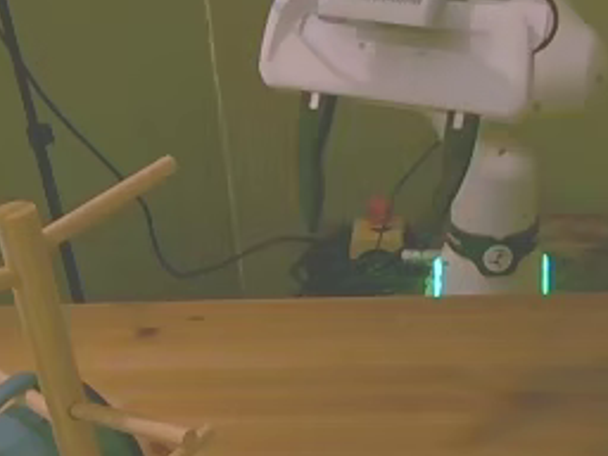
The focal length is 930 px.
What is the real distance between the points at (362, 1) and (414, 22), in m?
0.041
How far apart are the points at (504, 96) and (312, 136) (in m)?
0.143
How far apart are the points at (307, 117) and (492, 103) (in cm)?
13.8
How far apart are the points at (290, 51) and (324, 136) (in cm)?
6.5
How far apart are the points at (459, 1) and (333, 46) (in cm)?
9.4
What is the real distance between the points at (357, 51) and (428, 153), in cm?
8.8
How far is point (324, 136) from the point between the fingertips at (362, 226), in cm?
7.2
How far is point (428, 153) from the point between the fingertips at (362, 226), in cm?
7.3
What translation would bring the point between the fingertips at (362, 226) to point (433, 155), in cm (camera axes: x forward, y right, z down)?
-3.3, 5.0, -4.5
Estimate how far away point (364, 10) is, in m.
0.654
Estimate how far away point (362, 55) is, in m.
0.655
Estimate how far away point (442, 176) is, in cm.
65.2
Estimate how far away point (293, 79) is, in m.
0.679
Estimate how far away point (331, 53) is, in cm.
66.2
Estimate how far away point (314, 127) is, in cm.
67.8
